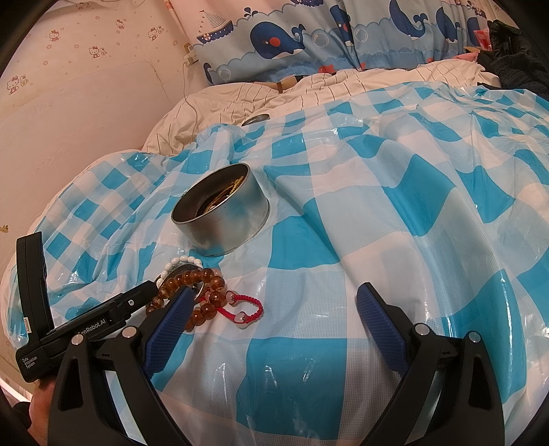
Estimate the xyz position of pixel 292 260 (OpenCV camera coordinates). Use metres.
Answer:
(0.010, 0.017, 0.125)

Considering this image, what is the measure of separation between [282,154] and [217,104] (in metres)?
0.553

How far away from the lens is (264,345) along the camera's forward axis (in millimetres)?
90

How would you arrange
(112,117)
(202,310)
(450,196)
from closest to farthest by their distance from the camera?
(450,196) < (202,310) < (112,117)

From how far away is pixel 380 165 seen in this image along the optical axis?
14.0cm

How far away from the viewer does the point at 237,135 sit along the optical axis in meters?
0.343

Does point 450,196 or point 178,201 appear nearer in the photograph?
point 450,196

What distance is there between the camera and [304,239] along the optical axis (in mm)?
134

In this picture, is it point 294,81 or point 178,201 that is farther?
point 294,81

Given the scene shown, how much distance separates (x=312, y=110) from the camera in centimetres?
39.3

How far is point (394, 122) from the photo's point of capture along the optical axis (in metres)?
0.156

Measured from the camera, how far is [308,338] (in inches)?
3.41

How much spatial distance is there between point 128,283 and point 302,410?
213 mm

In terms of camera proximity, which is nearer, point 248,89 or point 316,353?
point 316,353

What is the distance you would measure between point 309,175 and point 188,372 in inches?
6.34

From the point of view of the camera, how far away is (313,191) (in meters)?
0.142

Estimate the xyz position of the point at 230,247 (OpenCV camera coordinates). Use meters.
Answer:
(-0.034, 0.012, 0.158)

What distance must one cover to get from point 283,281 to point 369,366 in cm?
6.4

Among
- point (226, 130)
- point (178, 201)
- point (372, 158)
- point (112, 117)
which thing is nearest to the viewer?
point (372, 158)

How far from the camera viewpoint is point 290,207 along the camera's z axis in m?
0.161

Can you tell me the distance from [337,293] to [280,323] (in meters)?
0.032

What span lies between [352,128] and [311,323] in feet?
0.789

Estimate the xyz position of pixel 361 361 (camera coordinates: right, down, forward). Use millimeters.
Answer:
(35, 53, 70)
